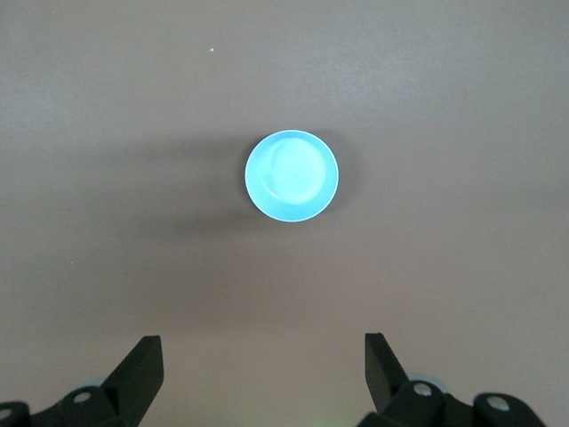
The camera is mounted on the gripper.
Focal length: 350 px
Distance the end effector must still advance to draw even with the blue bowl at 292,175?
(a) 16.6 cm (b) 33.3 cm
(b)
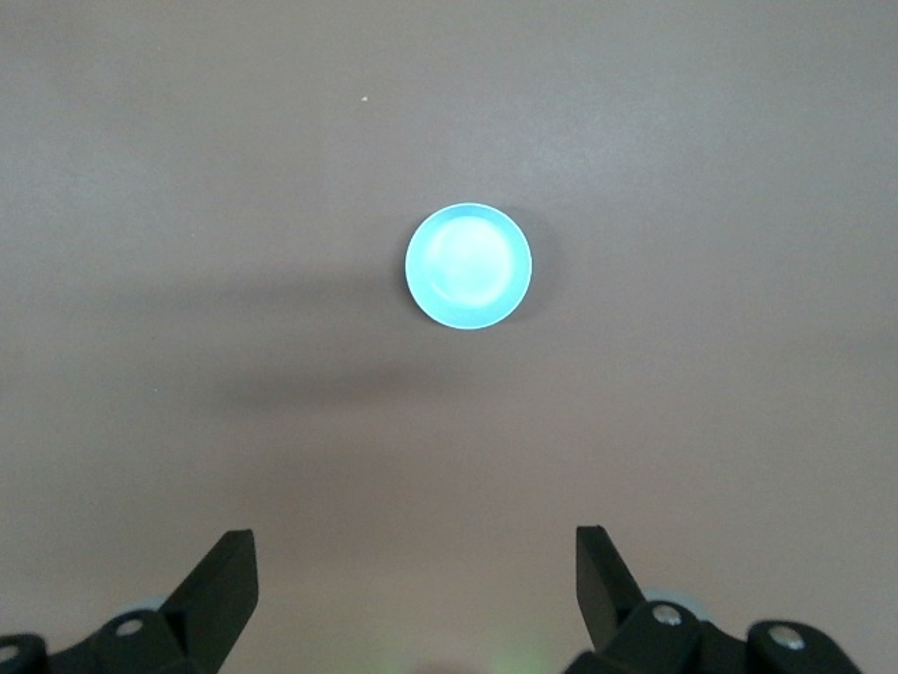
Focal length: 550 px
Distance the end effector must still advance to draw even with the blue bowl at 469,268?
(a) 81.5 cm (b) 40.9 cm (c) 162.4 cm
(b)
